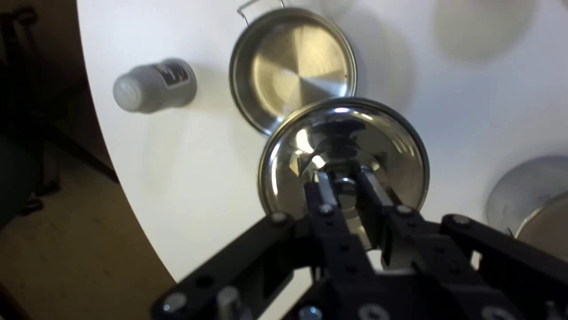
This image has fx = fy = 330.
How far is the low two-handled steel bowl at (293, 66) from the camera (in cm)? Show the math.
Physical size ≈ 9.4 cm
Edge pixels: (229, 82), (339, 29)
Size in the image = √((339 − 229)² + (82 − 29)²) = 122 px
Distance = focal length × physical size / size in the image = 330 × 9.4 / 122 = 25.4 cm
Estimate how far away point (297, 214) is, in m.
0.185
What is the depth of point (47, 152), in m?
1.373
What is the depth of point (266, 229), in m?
0.114
